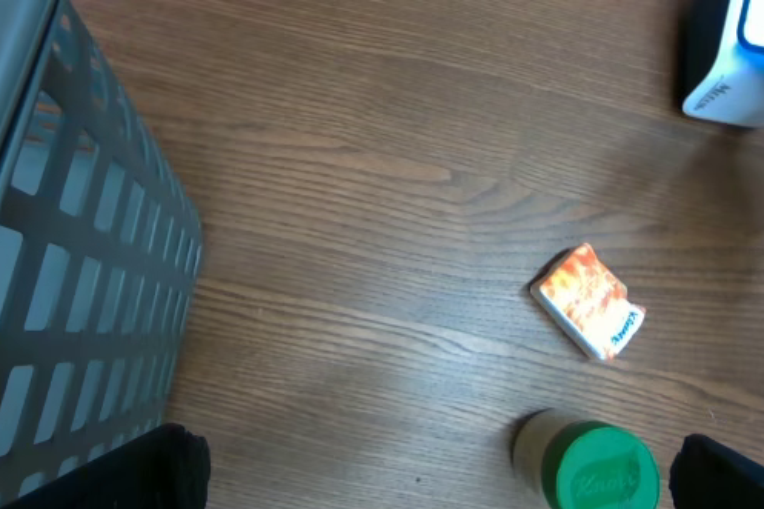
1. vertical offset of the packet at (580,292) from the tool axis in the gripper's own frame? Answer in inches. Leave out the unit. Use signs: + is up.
-3.8
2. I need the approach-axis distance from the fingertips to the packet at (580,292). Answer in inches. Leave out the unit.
9.9
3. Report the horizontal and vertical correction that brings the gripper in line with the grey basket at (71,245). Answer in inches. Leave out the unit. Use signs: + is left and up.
(4.5, 0.5)
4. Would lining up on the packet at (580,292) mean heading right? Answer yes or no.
Yes
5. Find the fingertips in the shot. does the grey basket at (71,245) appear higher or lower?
Higher
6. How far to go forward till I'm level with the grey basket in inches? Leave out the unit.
3.0
